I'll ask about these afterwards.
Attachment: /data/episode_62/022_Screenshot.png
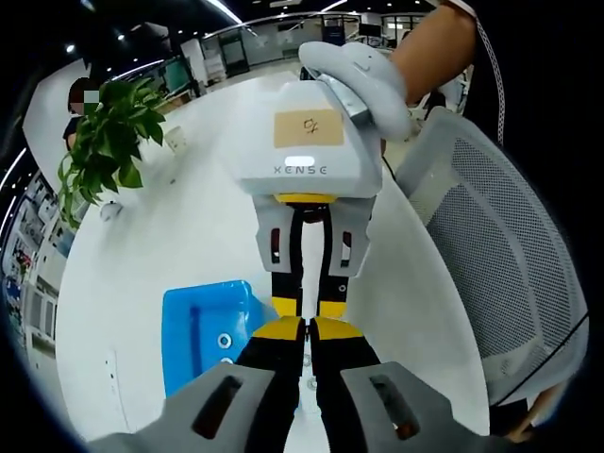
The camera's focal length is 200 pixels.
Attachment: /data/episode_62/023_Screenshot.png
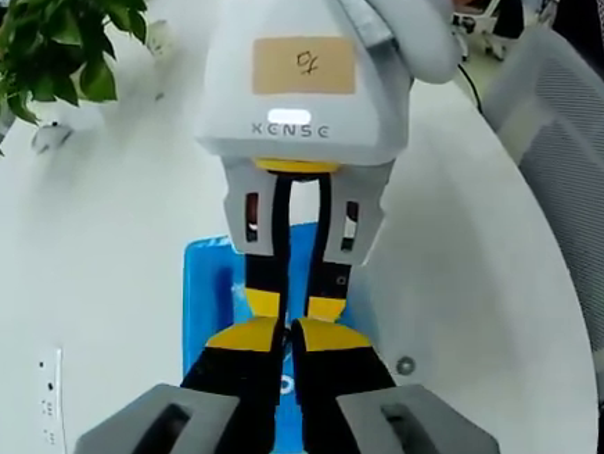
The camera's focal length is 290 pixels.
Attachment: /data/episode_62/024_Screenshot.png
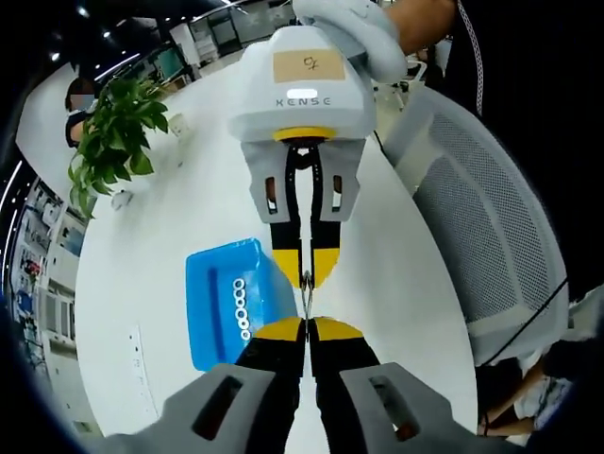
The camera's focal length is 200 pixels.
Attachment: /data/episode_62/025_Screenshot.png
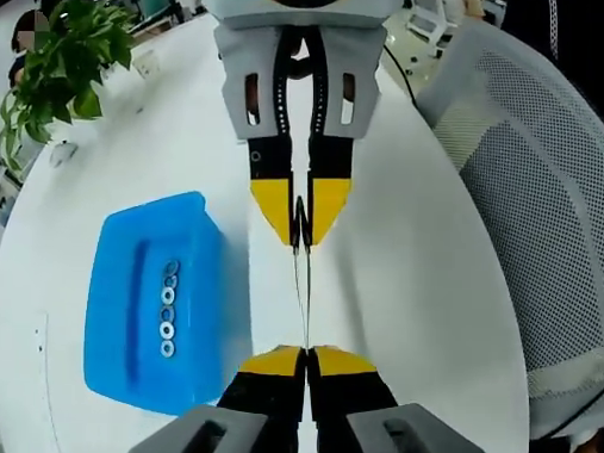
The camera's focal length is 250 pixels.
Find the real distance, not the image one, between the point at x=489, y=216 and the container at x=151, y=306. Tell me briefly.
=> roughly 37.8 centimetres
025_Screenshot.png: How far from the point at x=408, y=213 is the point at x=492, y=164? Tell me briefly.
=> Just about 14.7 centimetres.
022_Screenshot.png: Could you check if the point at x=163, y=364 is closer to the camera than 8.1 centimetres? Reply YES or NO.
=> NO.
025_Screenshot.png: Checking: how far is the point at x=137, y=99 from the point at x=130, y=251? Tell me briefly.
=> 46.0 centimetres
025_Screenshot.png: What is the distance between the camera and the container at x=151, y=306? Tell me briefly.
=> 19.9 centimetres or so.
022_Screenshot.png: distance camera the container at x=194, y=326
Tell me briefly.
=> Maybe 21.3 centimetres.
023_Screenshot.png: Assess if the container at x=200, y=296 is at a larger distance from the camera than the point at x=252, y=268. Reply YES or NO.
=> YES.
